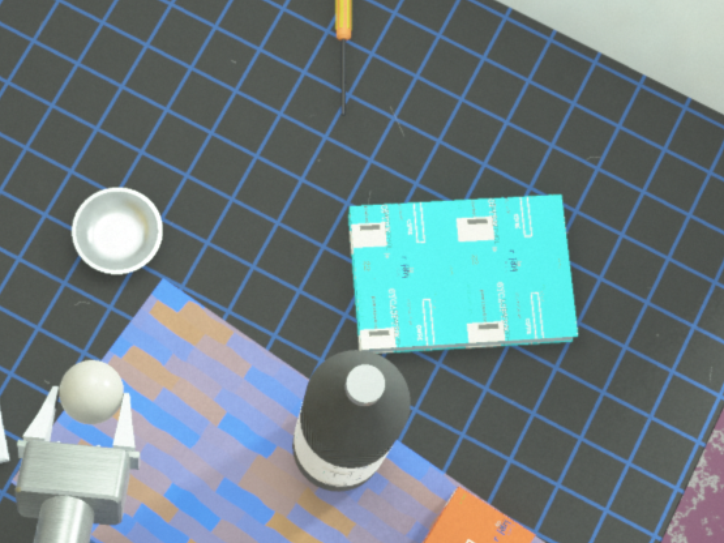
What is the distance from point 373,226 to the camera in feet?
5.260

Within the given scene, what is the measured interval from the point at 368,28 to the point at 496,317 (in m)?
0.335

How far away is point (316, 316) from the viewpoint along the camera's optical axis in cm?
159.9

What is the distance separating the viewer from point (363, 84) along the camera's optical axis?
166.8cm

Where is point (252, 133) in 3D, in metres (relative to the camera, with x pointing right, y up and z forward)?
(-0.111, 0.139, 1.644)

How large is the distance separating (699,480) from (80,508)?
128.3 cm

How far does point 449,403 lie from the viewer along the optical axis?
158.8 centimetres

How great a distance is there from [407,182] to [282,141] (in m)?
0.133

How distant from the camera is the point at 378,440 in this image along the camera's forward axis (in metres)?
1.325

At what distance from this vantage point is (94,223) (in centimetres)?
159.9

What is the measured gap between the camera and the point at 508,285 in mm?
1599

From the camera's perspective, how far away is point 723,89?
64.79 inches

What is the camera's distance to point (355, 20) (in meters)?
1.685

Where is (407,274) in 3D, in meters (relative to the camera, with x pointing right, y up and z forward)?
(0.045, -0.003, 1.593)

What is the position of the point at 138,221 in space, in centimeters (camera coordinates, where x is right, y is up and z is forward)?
(-22.1, 5.0, 160.4)
